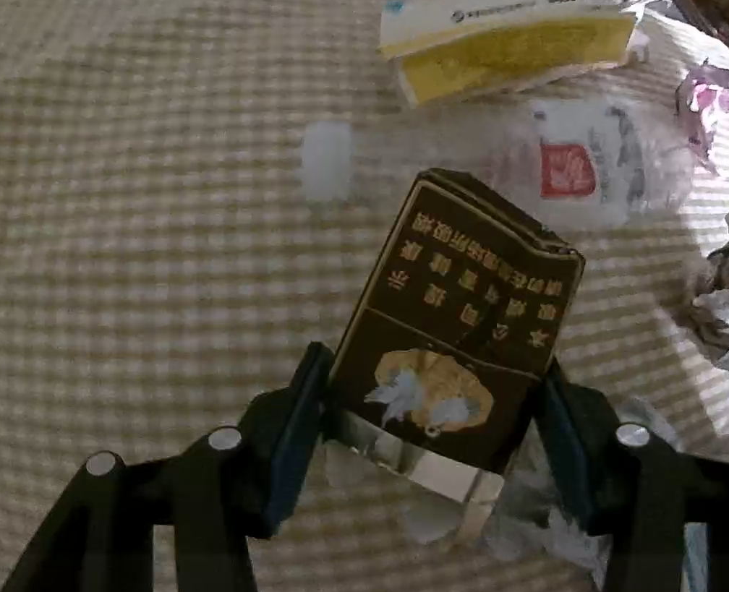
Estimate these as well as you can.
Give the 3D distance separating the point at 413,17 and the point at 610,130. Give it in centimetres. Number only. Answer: 10.1
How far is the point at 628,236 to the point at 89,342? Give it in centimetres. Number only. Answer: 26.2
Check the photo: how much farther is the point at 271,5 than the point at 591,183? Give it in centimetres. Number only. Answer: 6.2
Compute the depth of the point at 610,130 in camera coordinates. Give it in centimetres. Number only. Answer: 15.1
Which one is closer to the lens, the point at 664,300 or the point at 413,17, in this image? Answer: point at 413,17
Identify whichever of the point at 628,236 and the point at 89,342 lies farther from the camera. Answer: point at 628,236
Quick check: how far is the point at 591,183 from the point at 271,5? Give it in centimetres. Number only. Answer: 19.8
